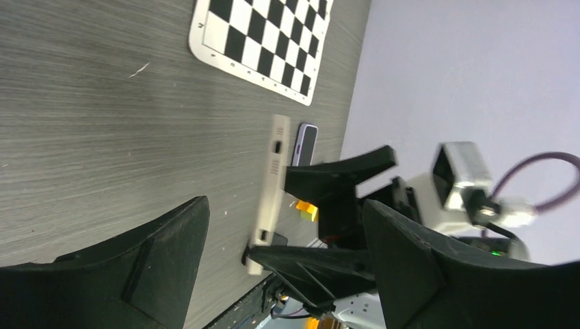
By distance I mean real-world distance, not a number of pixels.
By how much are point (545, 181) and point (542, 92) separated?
0.698ft

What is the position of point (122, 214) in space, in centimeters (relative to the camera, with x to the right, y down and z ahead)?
(-16.9, 5.0, 29.5)

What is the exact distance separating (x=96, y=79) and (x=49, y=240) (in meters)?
0.139

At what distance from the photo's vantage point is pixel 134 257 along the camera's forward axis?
0.077 m

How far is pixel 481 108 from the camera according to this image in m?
0.741

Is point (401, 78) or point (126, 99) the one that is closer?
point (126, 99)

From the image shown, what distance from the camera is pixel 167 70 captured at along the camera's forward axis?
0.988ft

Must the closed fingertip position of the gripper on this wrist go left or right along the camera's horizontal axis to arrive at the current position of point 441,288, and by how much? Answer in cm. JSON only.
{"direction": "right", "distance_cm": 4.0}

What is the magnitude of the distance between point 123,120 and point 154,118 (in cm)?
3.4

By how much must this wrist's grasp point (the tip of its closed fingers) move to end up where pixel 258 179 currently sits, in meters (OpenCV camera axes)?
(-0.051, 0.006, 0.359)

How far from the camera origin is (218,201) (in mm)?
426

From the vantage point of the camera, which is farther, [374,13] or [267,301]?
[374,13]

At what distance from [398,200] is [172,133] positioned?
0.243 m

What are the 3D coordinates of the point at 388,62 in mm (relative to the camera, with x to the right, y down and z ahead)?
(276, -290, 827)

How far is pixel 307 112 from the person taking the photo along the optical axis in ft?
2.023

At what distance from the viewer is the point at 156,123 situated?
305 mm

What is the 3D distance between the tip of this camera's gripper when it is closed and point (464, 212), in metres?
0.147

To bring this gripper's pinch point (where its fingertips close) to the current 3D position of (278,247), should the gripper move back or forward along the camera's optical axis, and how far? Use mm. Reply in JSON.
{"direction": "forward", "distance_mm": 66}

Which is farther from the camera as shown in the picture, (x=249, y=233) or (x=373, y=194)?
(x=249, y=233)

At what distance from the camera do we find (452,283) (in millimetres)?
67

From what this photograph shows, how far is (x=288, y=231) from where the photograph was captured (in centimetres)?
68.2

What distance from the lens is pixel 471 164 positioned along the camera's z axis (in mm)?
208

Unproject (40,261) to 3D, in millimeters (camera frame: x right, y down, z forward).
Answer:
(-204, 79, 239)

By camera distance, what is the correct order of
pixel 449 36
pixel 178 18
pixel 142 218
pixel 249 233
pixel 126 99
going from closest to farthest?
pixel 126 99 < pixel 178 18 < pixel 142 218 < pixel 249 233 < pixel 449 36

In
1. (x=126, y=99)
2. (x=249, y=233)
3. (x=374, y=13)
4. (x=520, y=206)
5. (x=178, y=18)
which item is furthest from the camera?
(x=374, y=13)

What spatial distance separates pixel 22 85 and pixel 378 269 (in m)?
0.256

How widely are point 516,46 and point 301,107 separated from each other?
21.81 inches
